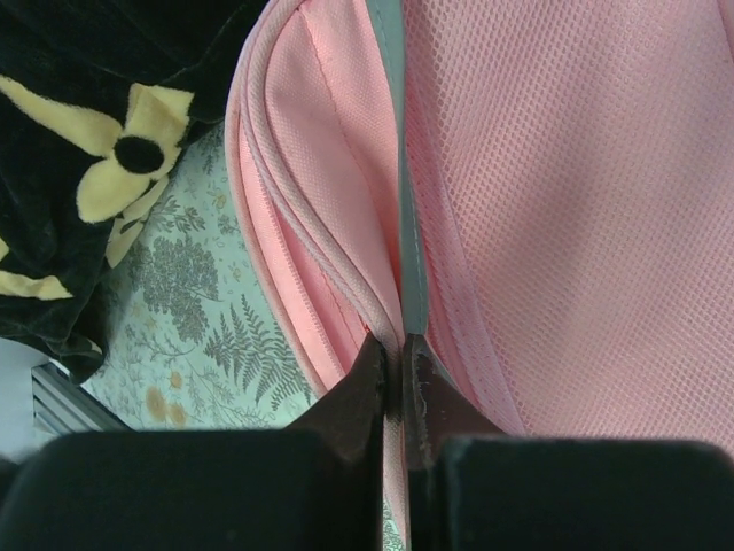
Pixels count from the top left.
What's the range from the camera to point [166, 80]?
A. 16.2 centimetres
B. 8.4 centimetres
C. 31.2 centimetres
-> C
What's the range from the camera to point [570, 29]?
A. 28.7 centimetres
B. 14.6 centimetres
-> B
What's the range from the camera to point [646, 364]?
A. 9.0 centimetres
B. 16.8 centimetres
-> B
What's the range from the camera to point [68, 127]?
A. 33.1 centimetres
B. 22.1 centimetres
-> A
